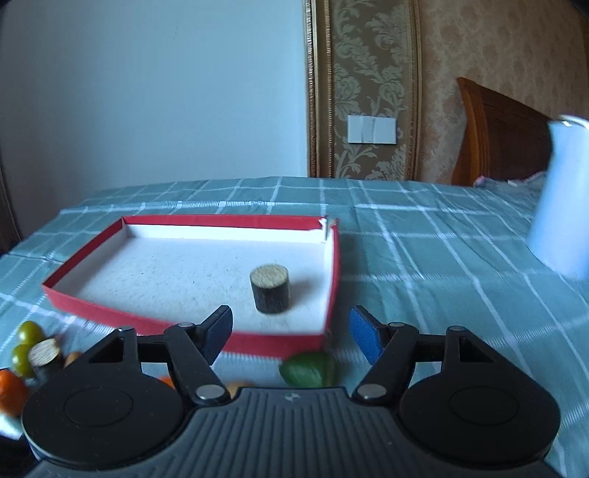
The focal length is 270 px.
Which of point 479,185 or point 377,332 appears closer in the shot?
point 377,332

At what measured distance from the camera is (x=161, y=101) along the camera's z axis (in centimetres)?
71.9

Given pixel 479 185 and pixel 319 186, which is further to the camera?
pixel 479 185

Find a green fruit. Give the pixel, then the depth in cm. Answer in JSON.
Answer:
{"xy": [309, 370], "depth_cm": 16.7}

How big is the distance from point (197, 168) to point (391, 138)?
65.7cm

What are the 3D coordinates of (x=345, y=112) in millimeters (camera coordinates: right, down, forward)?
(166, -411, 772)

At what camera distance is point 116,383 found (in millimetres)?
51

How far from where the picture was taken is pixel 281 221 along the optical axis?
0.35 m

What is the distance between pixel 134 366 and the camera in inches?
2.42

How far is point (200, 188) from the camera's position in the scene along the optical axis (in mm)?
599

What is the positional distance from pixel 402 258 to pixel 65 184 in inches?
43.41

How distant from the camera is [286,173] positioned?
0.90 metres

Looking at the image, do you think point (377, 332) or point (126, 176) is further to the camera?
point (126, 176)

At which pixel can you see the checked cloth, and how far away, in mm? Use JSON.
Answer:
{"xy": [442, 257], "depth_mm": 321}

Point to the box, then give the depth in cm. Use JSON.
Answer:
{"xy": [333, 257], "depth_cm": 27.5}

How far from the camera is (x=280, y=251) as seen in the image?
13.26 inches

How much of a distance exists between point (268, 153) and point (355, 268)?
0.66 metres

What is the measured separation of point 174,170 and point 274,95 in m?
0.41

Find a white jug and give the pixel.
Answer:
(561,199)

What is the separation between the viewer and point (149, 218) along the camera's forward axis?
0.38 m

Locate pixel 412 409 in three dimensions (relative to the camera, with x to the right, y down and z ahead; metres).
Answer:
(0.026, 0.035, 0.047)
